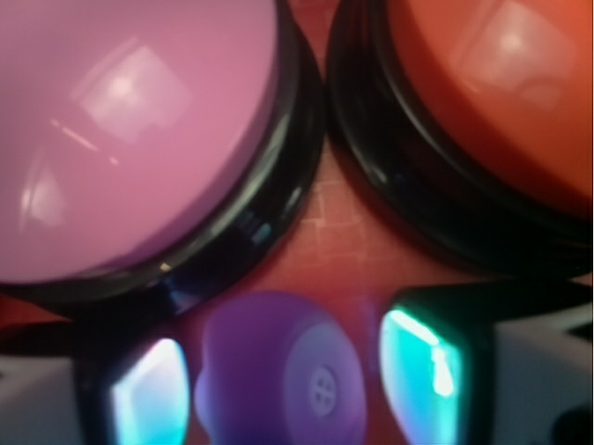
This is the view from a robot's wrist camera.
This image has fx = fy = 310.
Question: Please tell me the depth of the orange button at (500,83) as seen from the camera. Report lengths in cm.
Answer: Maybe 4 centimeters.

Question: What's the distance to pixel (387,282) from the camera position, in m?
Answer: About 0.07 meters.

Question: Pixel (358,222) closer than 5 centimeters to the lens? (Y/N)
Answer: N.

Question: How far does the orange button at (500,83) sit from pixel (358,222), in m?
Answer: 0.04 meters

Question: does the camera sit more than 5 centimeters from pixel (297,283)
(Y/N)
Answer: Y.

